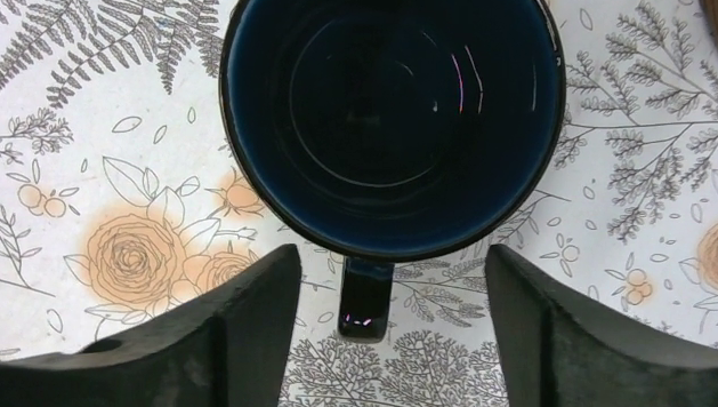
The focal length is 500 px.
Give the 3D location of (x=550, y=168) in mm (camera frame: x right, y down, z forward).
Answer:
(87, -16, 217)

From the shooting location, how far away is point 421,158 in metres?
0.195

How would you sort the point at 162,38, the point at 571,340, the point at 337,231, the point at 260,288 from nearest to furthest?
1. the point at 571,340
2. the point at 260,288
3. the point at 337,231
4. the point at 162,38

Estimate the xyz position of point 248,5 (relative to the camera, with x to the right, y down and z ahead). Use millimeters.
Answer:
(-26, -47, 118)

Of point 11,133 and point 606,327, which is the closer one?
point 606,327

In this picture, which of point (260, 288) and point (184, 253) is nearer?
point (260, 288)

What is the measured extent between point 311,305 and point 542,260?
0.109 metres

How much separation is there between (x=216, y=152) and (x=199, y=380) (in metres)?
0.145

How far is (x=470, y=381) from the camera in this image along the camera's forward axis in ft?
0.770

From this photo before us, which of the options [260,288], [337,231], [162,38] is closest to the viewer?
[260,288]

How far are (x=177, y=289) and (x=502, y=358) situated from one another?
14.9cm

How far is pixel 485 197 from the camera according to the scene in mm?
141

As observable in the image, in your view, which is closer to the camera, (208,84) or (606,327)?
(606,327)

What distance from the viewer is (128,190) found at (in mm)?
212

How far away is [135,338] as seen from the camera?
0.082 metres

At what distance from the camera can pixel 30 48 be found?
201 mm

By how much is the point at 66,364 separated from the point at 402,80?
0.152 metres

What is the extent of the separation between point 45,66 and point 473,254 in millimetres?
194

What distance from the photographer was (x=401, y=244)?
0.442ft

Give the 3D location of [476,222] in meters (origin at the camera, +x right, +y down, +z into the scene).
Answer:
(0.032, 0.005, 0.133)

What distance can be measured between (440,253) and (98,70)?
0.159 m

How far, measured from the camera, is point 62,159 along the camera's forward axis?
20.9 cm

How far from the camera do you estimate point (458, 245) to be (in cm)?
13.2
